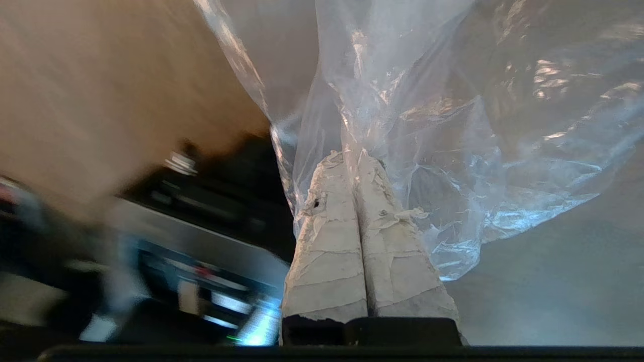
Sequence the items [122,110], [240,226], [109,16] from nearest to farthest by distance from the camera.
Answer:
[240,226] → [109,16] → [122,110]

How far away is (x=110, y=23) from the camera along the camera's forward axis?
573mm

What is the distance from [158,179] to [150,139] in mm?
278

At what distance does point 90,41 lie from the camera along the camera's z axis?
0.613 meters

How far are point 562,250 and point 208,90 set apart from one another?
0.662 metres

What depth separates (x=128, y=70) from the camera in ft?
2.064

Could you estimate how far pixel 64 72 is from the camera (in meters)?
0.690

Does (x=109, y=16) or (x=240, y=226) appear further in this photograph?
(x=109, y=16)

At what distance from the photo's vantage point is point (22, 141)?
0.908m

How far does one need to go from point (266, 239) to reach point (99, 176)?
677mm

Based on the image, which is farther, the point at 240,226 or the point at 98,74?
the point at 98,74

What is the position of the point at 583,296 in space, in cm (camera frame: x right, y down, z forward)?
(44.9, 19.2, 55.1)

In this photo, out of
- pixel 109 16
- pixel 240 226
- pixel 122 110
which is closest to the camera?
pixel 240 226

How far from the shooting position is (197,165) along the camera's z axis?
56.2cm

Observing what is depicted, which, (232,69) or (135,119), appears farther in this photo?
(135,119)

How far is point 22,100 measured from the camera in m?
0.803

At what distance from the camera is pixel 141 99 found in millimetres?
669

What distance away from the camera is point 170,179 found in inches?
20.25

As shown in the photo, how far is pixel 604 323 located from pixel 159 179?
791mm

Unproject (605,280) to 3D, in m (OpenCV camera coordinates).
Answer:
(0.464, 0.157, 0.525)

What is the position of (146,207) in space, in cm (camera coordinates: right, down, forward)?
(-25.3, 3.4, 46.8)

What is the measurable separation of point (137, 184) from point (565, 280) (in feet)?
2.338

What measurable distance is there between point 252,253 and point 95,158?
667 mm
